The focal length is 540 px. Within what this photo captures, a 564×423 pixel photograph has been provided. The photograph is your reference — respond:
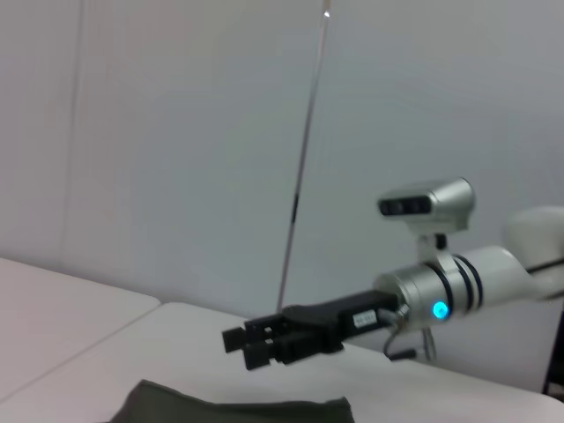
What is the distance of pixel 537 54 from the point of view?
2.227 feet

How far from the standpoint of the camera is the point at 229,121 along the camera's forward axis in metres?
0.790

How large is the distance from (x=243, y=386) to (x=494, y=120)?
45.9 centimetres

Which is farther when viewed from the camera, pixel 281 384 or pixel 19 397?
pixel 281 384

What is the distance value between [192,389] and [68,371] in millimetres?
133

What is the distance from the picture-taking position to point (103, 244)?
87.3cm

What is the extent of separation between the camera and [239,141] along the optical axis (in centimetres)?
79.1

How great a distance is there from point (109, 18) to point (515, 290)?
2.196ft

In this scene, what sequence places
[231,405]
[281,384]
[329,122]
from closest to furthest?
[231,405] → [281,384] → [329,122]

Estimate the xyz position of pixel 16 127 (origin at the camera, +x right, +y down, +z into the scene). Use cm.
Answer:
(-41.9, -14.1, 87.5)

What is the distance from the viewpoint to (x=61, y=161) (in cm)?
86.8

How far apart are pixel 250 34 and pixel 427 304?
1.534ft

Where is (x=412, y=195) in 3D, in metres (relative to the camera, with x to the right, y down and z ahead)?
(0.132, -0.018, 0.520)

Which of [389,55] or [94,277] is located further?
[94,277]

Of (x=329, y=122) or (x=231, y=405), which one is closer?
(x=231, y=405)

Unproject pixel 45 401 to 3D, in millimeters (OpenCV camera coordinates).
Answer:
(-220, 179, 516)

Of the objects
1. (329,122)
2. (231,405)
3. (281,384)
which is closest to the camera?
(231,405)

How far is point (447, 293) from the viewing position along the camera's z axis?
496mm

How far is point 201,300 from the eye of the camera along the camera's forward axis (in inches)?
33.13

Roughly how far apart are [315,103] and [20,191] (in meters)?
0.510

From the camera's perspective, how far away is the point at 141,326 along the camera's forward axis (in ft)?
2.379

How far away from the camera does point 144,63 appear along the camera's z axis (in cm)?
81.0

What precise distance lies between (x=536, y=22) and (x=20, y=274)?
0.819 m
